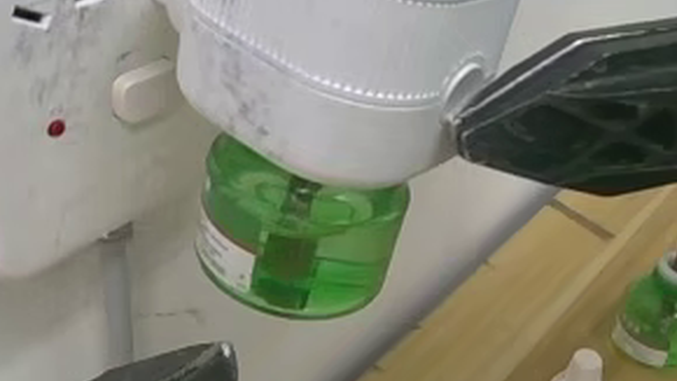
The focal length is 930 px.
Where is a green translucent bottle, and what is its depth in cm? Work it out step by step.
Position in the image: (292, 246)
Opposite edges: (205, 213), (389, 264)
Apparent span = sqrt((389 - 205)^2 + (264 - 213)^2) = 191 px
Real span: about 3.8 cm
Distance from the camera = focal length * real span / apparent span = 930 * 3.8 / 191 = 18.5 cm
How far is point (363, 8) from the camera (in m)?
0.142
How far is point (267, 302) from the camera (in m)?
0.186
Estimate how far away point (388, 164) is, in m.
0.159
